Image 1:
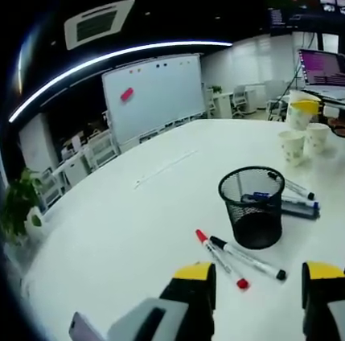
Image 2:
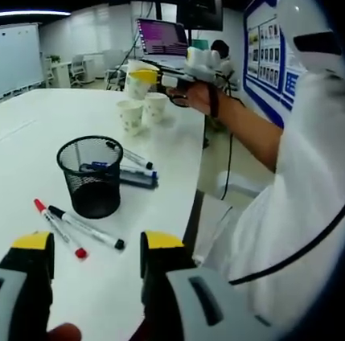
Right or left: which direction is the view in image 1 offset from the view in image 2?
left
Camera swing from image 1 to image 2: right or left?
right
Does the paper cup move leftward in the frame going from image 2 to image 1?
no
